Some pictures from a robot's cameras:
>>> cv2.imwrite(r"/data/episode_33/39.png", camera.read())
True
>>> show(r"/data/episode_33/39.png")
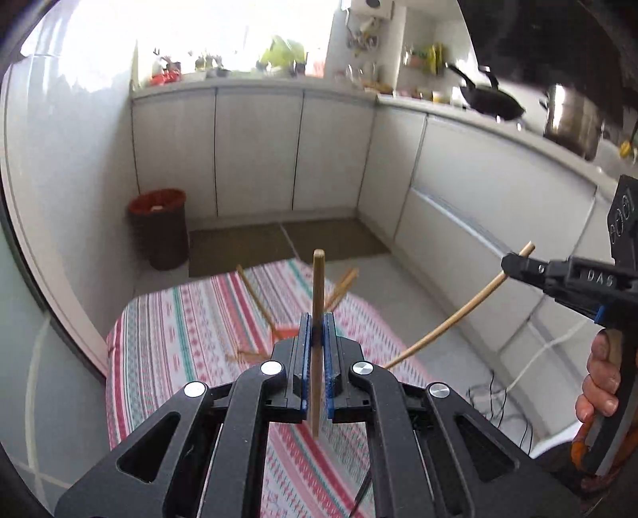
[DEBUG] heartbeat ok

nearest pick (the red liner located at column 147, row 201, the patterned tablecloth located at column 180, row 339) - The patterned tablecloth
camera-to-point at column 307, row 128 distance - 107.8 centimetres
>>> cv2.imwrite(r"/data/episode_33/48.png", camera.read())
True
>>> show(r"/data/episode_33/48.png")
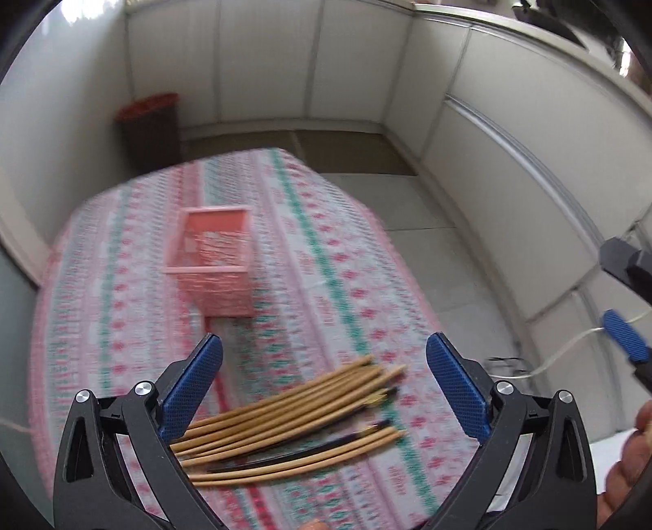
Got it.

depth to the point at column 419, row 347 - 27.8 centimetres
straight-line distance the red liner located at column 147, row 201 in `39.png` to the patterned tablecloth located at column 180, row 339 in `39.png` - 80.4 centimetres
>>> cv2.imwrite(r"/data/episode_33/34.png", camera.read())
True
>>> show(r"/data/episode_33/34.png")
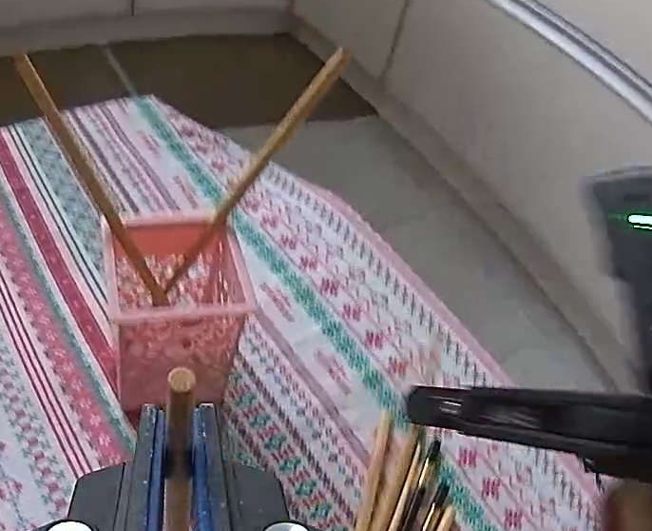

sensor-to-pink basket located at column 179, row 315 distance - 28.7 centimetres
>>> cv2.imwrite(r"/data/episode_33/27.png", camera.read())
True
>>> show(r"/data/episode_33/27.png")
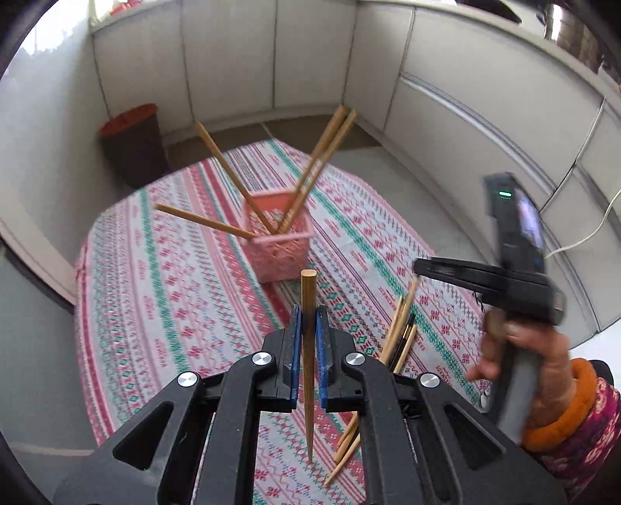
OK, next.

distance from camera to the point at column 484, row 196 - 62.6 centimetres
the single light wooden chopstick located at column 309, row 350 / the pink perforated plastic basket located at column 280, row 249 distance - 15.9 centimetres
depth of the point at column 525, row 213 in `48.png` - 51.1 centimetres
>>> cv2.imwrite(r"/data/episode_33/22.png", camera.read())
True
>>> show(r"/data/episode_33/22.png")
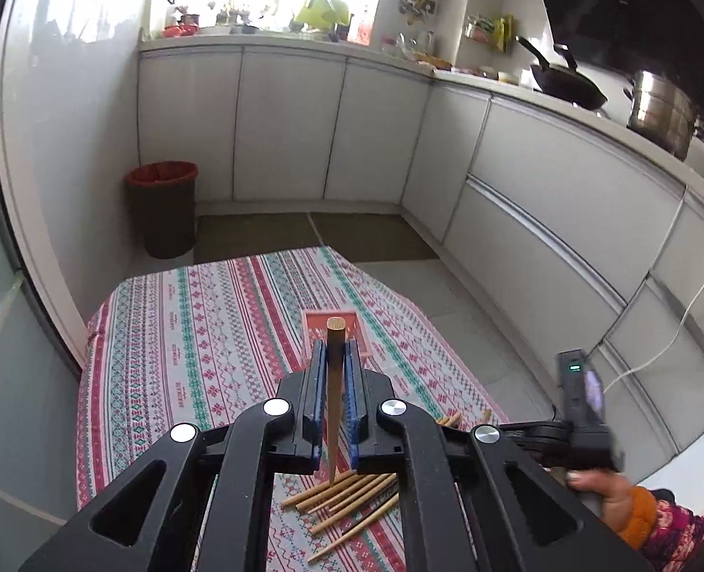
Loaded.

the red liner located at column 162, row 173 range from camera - 90.4 centimetres
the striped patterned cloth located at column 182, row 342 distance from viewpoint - 40.9 centimetres
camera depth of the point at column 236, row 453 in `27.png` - 3.8 centimetres
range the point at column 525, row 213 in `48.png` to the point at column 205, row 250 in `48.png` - 73.0 centimetres
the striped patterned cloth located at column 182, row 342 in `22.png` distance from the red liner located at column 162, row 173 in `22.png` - 84.1 centimetres
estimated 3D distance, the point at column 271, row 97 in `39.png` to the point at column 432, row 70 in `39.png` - 111.2 centimetres
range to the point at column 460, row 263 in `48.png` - 74.6 centimetres
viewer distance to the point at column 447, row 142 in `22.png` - 108.9 centimetres
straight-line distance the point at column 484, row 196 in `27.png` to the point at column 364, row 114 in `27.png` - 74.1 centimetres
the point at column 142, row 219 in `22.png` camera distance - 83.1 centimetres
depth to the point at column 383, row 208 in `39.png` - 123.5 centimetres
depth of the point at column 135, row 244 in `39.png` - 87.2 centimetres
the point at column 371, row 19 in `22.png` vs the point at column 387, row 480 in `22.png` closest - The point at column 387, row 480 in `22.png`
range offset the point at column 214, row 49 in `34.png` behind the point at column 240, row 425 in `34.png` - 92.4 centimetres
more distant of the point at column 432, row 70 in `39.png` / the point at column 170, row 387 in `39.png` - The point at column 432, row 70 in `39.png`
